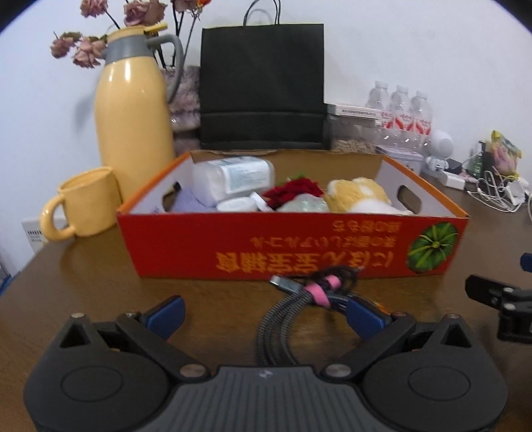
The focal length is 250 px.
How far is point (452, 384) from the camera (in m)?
0.04
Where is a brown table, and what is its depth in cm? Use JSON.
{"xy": [100, 282], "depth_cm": 21.3}
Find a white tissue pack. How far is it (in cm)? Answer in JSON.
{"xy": [233, 176], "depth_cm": 25.3}
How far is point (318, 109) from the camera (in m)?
0.44
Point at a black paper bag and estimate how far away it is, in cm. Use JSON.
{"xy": [263, 86], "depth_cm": 42.5}
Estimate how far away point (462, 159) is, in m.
0.57
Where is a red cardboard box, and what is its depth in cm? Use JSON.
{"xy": [233, 243], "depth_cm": 19.3}
